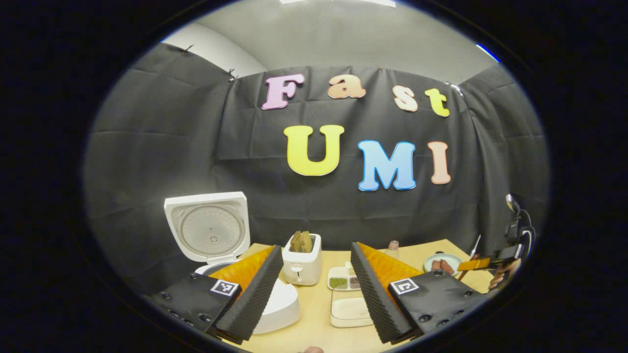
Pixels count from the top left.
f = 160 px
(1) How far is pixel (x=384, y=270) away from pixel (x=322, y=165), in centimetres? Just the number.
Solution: 81.2
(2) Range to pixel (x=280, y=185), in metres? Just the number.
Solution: 0.902
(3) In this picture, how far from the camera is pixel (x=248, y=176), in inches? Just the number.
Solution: 36.0
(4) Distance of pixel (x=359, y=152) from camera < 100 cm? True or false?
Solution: true
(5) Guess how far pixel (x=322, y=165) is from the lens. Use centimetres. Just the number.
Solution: 88.3
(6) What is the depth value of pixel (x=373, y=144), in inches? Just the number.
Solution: 33.1
